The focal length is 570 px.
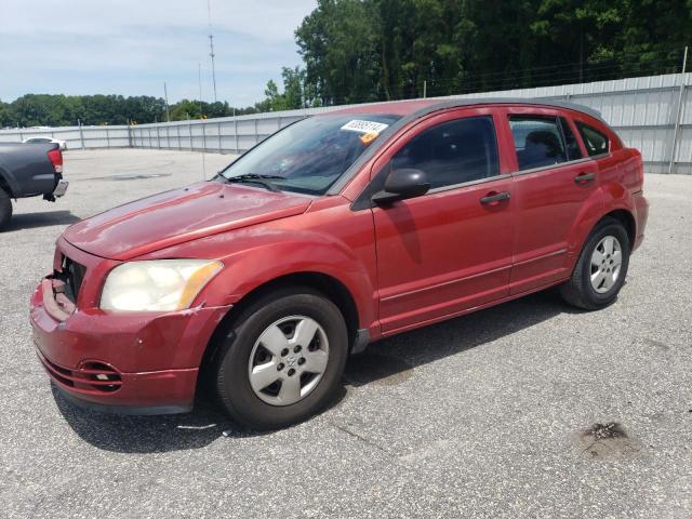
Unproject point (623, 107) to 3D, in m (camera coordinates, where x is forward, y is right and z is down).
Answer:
(15.86, 7.78, -4.26)

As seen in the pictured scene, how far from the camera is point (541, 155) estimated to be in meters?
4.09

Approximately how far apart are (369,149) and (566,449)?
1.90 m

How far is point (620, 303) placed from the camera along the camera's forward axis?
190 inches

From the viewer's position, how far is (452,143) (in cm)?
360

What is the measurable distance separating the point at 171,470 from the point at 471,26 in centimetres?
5346

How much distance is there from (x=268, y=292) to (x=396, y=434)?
97 centimetres

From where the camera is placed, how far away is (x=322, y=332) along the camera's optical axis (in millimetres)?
2979

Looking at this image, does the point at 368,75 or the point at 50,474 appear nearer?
the point at 50,474

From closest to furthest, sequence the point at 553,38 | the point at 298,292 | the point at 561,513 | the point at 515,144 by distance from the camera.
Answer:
1. the point at 561,513
2. the point at 298,292
3. the point at 515,144
4. the point at 553,38

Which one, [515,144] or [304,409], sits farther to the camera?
[515,144]

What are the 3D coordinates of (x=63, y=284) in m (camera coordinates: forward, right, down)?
(3.16, -1.58, 0.14)

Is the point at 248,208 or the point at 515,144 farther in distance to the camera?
the point at 515,144

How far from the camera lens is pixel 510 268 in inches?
151

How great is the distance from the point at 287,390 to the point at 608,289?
3024mm

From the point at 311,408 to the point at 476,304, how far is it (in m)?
1.35

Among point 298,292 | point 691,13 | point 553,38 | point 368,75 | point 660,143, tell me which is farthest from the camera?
point 368,75

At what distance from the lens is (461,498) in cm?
237

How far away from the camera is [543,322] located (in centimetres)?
440

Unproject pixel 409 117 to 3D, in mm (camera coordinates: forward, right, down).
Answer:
(3453, 386, -868)

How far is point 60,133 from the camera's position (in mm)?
50844

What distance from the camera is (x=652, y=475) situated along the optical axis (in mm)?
2498

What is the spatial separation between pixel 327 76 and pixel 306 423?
71.3 m
